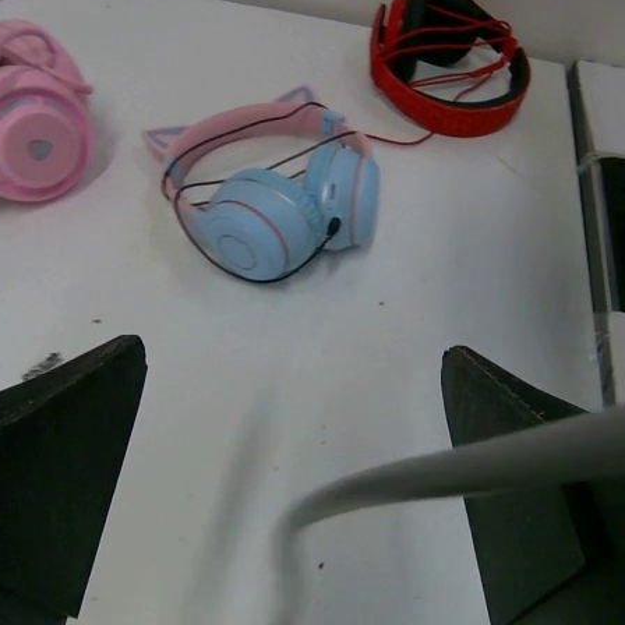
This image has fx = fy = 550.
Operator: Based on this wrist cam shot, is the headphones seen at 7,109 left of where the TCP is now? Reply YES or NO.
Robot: YES.
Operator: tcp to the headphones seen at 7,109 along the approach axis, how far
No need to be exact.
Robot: 11 in.
